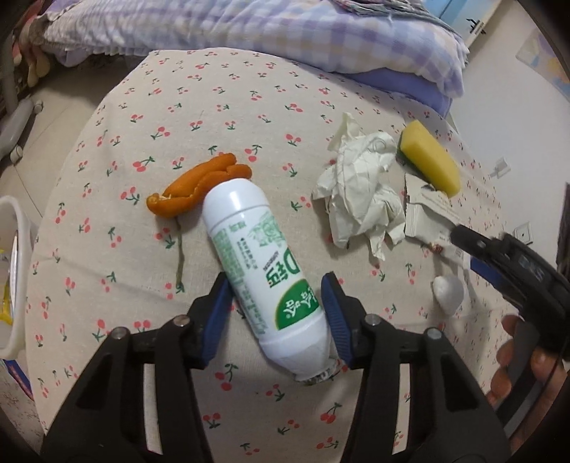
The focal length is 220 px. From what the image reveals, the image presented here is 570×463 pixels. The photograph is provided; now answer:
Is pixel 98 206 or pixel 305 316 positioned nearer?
pixel 305 316

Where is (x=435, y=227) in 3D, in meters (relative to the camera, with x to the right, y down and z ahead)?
(0.154, 0.003, 0.172)

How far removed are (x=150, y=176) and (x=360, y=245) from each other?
162 mm

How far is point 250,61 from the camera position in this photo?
22.1 centimetres

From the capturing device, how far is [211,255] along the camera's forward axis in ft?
0.419

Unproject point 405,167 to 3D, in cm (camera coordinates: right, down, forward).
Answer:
(14.2, -6.2, 20.5)

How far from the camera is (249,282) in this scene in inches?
4.03

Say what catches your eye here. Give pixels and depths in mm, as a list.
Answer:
- white bottle (265, 271): 102 mm
- orange peel (200, 189): 126 mm
- cherry-print tablecloth (107, 160): 136 mm

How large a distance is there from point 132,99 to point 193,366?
0.809 ft

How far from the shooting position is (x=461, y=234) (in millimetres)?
132

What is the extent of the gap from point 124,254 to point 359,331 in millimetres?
135

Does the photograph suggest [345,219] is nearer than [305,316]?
No

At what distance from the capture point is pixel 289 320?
3.78 inches

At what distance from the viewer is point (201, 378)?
0.319 feet

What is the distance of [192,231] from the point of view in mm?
130

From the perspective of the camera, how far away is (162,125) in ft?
0.515

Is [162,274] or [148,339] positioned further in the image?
[162,274]

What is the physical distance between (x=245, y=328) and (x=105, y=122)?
8.98 inches
